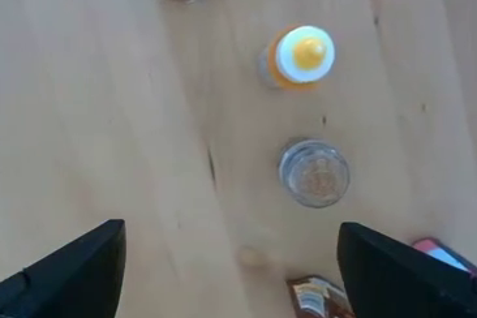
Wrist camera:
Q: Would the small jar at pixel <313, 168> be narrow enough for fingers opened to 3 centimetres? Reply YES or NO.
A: NO
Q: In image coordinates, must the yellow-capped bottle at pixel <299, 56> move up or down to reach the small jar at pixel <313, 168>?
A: Down
